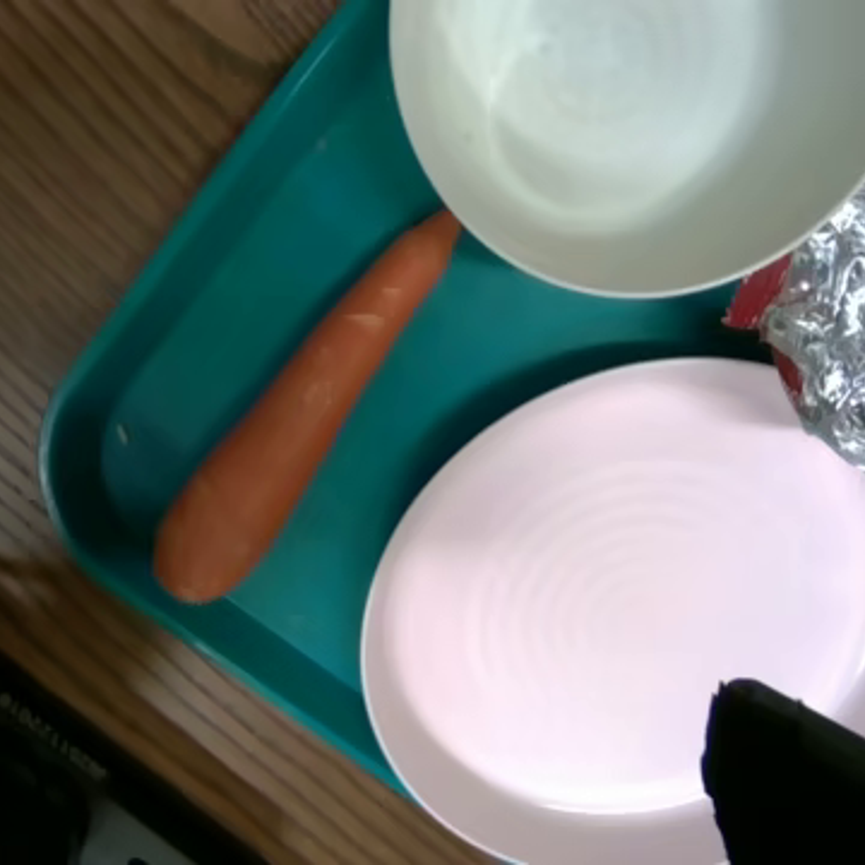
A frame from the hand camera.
Which side of the orange carrot would you tap to send it toward the middle of the picture, right or left?

Left.

For a person standing where the camera is and facing the same way, which hand, left or right, is farther from the orange carrot?

Right.

